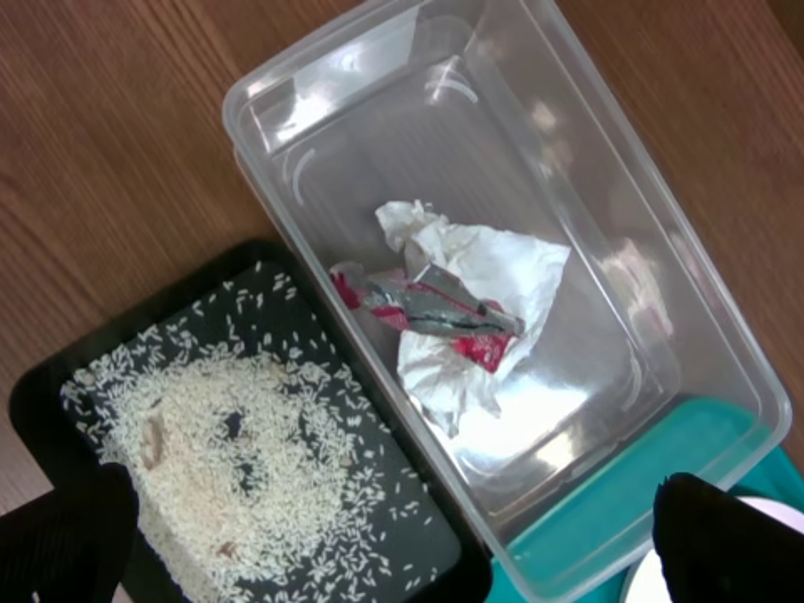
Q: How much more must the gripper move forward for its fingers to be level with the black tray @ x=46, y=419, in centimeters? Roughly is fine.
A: 20 centimeters.
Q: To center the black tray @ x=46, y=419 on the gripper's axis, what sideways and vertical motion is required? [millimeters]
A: Move the gripper 222 millimeters to the left and 143 millimeters down.
